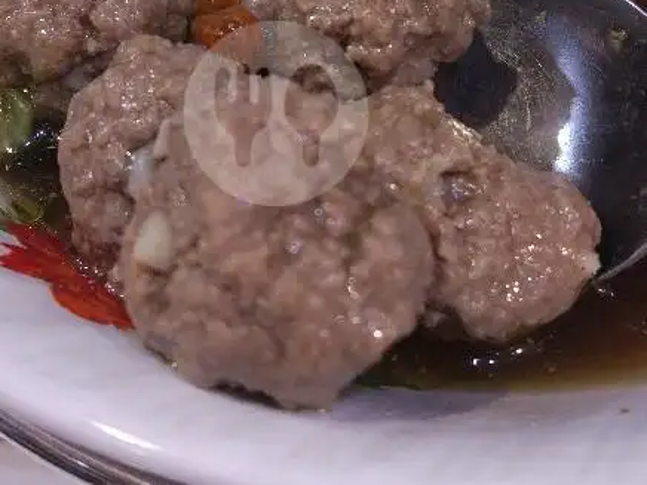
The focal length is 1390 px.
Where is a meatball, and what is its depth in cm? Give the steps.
Pixel: (272, 275)
Edge pixels: (123, 248), (423, 307)
Size in pixels = √((423 − 123)² + (307 − 248)²) = 306 px
Physical size ≈ 3.7 cm
Depth = focal length × physical size ÷ size in pixels = 1390 × 3.7 ÷ 306 = 16.8 cm
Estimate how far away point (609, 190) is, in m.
0.209
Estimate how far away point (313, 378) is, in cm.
16.9
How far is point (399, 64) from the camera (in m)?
0.202
